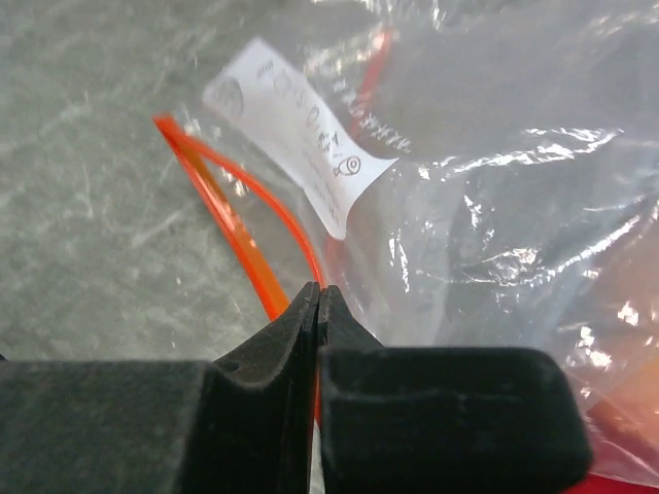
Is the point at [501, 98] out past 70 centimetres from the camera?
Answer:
No.
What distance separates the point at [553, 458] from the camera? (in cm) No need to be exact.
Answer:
3
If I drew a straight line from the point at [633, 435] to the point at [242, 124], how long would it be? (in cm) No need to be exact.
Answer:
29
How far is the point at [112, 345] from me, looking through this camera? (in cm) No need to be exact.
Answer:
28
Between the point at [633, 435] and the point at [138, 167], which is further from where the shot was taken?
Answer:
point at [138, 167]
